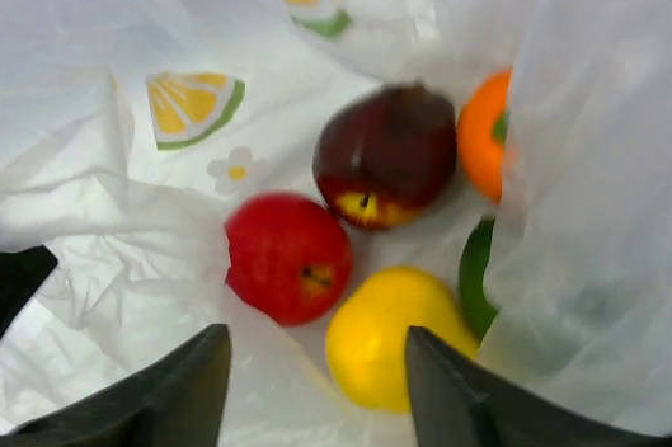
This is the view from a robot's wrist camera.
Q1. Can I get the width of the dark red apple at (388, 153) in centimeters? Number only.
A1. 8.1

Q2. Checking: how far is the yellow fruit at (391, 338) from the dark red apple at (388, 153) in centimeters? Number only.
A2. 9.6

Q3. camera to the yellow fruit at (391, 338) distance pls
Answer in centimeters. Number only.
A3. 23.2

